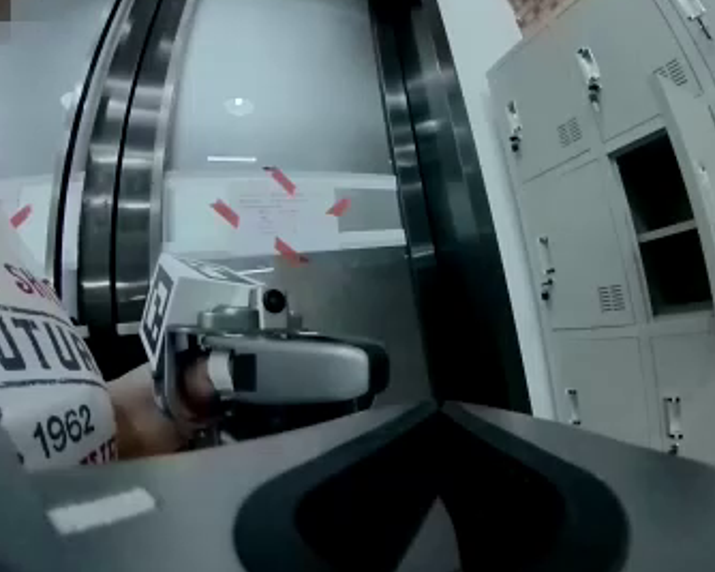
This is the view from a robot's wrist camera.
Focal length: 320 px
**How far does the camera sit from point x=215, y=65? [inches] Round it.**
That's 35 inches.

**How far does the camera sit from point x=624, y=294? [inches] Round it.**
23 inches from the camera.

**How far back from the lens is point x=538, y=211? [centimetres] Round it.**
80 centimetres or so.

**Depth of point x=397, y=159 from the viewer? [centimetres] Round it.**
Roughly 102 centimetres from the viewpoint.

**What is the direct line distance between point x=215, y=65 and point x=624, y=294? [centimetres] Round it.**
132 centimetres or so.

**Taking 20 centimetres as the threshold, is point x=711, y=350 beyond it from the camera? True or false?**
true

